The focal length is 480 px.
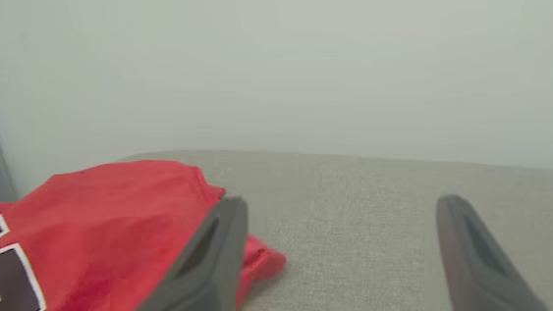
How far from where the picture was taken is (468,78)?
601mm

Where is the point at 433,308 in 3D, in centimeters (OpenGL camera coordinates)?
(9.5, -9.4, -27.9)

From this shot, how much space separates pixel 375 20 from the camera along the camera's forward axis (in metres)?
0.605

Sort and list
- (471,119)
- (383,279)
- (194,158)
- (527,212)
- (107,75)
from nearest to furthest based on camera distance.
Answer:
(383,279)
(527,212)
(194,158)
(471,119)
(107,75)

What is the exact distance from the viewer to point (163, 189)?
36.9 centimetres

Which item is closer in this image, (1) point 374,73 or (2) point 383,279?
(2) point 383,279

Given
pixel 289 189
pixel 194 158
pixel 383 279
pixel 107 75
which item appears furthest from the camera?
pixel 107 75

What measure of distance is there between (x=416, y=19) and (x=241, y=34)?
231 millimetres

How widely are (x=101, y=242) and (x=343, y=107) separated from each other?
0.437 meters

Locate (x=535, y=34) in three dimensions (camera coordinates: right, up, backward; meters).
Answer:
(0.317, 0.151, -0.557)

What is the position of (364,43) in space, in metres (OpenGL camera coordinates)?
(0.114, 0.146, -0.621)

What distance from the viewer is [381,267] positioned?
319 millimetres

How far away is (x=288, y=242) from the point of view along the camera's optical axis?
35.6 centimetres

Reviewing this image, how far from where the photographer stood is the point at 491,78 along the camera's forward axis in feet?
1.943

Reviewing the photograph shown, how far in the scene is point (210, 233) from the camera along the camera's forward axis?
94mm

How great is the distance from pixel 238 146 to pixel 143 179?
35.8 cm

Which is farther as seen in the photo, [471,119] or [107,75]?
[107,75]

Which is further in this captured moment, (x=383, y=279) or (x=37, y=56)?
(x=37, y=56)

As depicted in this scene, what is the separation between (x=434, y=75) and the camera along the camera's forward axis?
611 millimetres

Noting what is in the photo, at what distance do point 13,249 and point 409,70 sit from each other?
1.609 ft

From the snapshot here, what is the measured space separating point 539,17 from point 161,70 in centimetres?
50.6

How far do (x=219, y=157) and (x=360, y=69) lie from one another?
0.232 m

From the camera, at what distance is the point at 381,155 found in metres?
0.675
